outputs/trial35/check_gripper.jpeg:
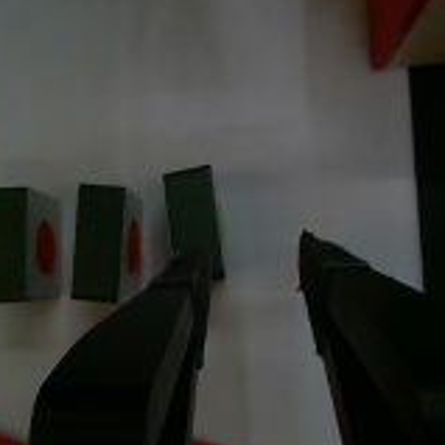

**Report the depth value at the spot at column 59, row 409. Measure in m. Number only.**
0.07

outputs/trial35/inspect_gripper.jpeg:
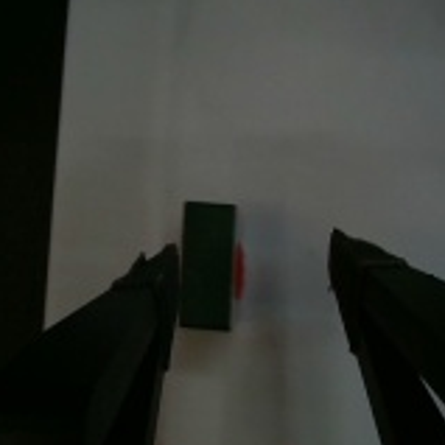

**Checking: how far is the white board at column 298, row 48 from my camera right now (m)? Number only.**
0.21

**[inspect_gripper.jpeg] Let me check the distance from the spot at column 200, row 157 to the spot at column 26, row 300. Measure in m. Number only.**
0.10

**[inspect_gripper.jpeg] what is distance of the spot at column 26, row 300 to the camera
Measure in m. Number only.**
0.21

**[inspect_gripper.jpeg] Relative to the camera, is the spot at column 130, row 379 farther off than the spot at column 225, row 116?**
Nope

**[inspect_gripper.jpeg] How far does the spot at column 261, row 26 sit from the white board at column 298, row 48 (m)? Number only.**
0.02

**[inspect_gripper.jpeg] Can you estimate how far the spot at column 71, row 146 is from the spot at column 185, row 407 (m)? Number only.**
0.11

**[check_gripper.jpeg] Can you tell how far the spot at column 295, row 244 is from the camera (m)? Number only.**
0.22

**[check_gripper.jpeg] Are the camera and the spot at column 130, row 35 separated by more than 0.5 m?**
Nope

